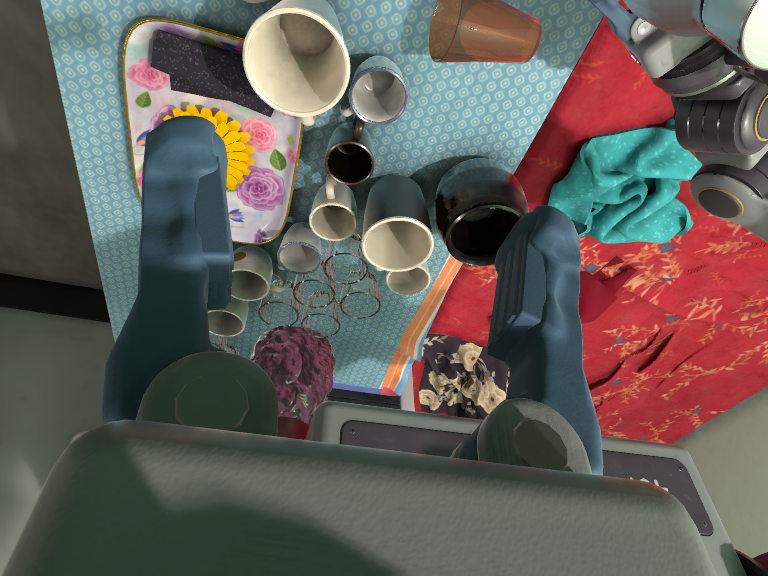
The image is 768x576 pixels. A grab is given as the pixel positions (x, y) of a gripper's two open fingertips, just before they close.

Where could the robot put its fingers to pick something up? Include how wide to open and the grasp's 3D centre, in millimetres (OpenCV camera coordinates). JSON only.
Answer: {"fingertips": [[357, 230], [436, 226]], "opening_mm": 90, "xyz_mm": [14, -68, 538]}

